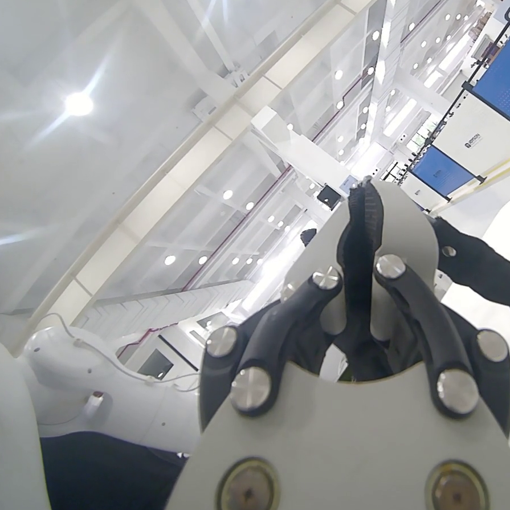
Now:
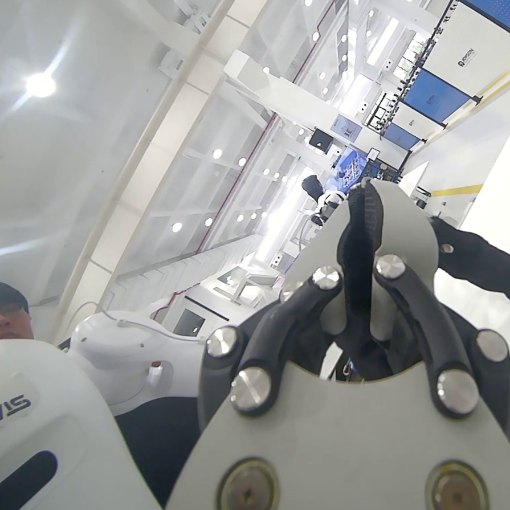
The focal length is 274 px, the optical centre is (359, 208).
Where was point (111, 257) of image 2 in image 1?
[97, 279]
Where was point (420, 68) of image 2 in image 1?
[430, 144]
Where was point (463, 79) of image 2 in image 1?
[469, 159]
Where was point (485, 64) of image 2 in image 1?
[491, 149]
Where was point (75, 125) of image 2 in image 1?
[101, 146]
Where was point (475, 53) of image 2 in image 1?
[481, 137]
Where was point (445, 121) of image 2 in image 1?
[449, 195]
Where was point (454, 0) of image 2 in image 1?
[465, 91]
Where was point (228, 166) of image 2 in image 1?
[235, 208]
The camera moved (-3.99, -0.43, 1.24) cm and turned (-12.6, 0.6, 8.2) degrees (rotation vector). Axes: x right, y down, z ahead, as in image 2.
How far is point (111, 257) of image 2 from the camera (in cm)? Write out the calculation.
Match in image 1: (97, 279)
Lens distortion: too large to triangulate
Depth ≈ 391.4 cm
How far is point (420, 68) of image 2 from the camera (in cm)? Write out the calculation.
Match in image 1: (430, 144)
Lens distortion: small
Without the rotation = (430, 144) rotated by (12.6, -0.6, -8.2) degrees = (418, 66)
Shift in x = 418 − 420 = -2 px, too small to triangulate
Depth ≈ 375.8 cm
